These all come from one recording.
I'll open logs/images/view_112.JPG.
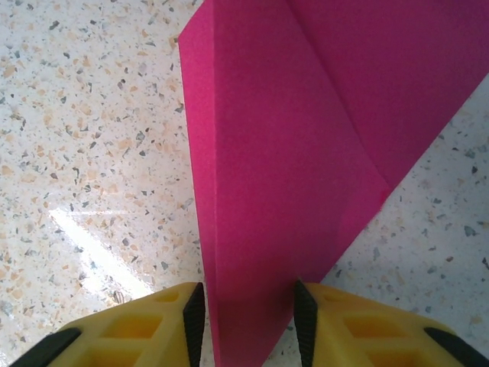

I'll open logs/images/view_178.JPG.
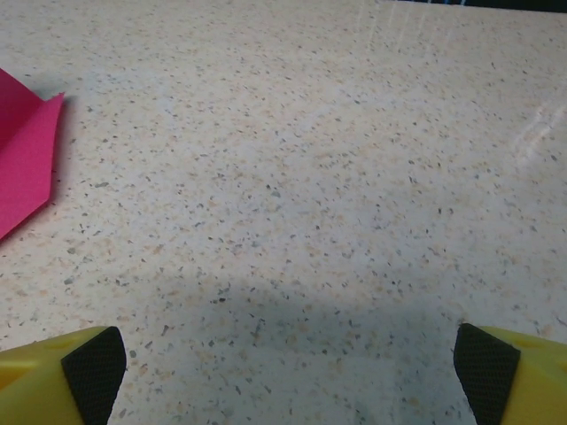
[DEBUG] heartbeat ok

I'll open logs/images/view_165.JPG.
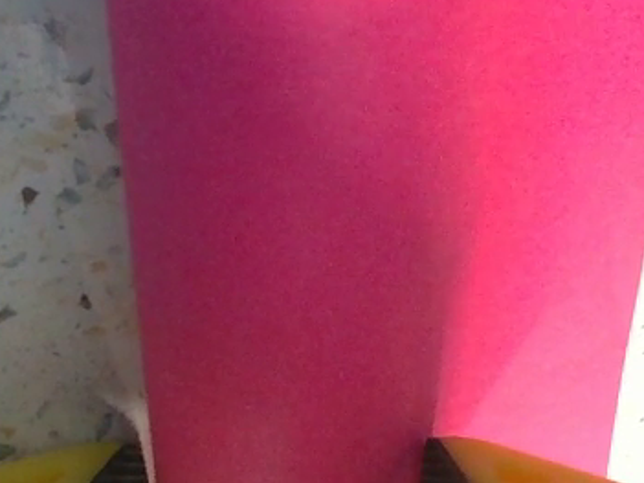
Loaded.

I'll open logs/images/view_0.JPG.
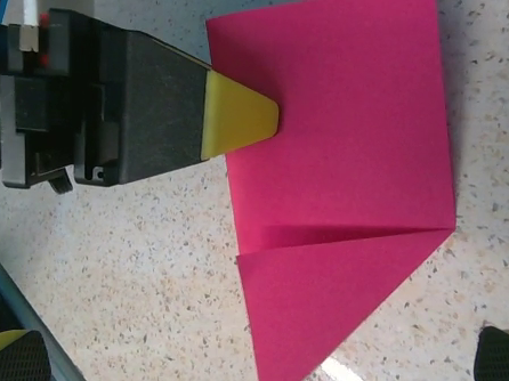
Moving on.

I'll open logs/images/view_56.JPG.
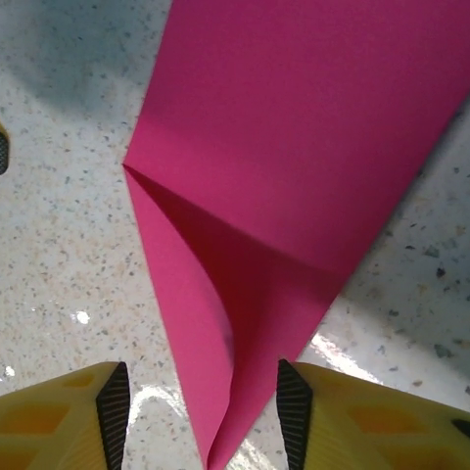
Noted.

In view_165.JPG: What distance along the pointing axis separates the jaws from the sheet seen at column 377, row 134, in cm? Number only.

1.3

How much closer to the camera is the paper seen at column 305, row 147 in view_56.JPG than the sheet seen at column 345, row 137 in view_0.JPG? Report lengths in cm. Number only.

7.7

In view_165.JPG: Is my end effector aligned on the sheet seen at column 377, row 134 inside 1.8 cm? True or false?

false

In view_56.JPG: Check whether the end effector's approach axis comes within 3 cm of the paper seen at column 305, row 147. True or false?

false

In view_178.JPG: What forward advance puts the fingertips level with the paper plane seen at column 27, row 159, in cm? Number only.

12.8

